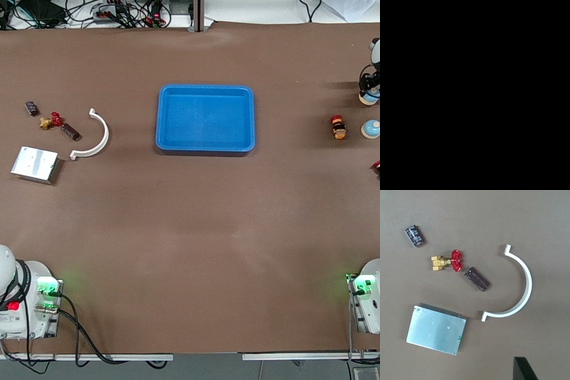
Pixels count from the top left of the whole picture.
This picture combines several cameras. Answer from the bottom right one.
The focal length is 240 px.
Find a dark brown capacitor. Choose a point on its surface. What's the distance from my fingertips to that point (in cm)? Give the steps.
Where the fingertips would meet: at (442, 370), depth ~ 16.4 cm
Dark brown capacitor: at (475, 279), depth ~ 58.1 cm
Ahead = object depth - fingertip depth = 58.1 - 16.4 = 41.7 cm
Right of the fingertips ~ 5.4 cm
Down from the fingertips ~ -6.3 cm
Total distance = sqrt(ahead**2 + right**2 + down**2) = sqrt(41.7**2 + 5.4**2 + (-6.3)**2) = 42.5 cm
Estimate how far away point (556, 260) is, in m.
0.59
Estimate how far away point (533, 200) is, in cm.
56.7
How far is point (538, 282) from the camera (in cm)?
59.8
